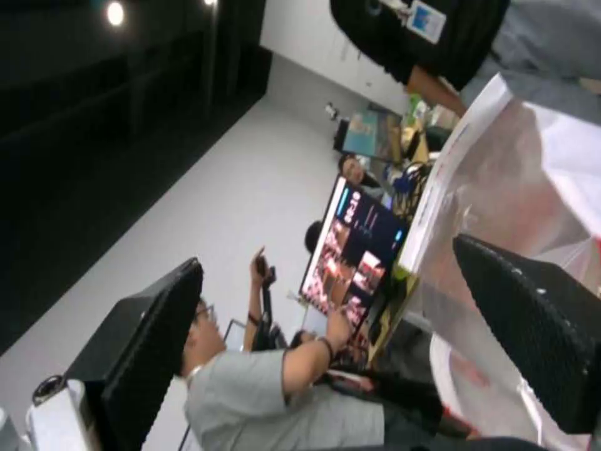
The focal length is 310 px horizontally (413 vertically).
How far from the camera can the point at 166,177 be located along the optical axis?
343.6 cm

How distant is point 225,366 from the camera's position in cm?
85.5

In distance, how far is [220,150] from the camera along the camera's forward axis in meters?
4.22

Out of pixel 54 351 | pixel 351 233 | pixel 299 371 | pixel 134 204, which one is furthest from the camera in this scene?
pixel 134 204

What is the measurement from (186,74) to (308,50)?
1939 millimetres

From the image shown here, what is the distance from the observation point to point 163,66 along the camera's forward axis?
3464mm

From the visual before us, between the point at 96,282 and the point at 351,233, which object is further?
the point at 96,282

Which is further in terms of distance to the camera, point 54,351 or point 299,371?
point 54,351

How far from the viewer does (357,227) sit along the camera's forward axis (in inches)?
51.62

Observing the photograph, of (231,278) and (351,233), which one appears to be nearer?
(351,233)

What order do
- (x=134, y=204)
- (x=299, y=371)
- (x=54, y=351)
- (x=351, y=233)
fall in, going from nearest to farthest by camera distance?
1. (x=299, y=371)
2. (x=351, y=233)
3. (x=54, y=351)
4. (x=134, y=204)

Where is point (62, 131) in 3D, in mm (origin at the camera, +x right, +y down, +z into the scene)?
(-2170, -672, 2734)

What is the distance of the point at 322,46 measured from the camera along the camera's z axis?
4764 millimetres

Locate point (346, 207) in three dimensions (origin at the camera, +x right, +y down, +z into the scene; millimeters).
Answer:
(194, -73, 1305)

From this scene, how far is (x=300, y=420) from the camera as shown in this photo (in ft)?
2.88

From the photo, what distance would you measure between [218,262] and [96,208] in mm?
1204

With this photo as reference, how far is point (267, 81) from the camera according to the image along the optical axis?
214.80 inches

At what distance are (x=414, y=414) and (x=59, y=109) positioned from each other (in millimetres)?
3167

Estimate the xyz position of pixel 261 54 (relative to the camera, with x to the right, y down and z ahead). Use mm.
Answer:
(-694, -2305, 5300)

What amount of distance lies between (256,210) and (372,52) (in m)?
2.88

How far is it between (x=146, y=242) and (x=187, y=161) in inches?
39.76

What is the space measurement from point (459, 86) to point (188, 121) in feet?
12.75

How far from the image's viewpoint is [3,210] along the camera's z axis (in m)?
2.42
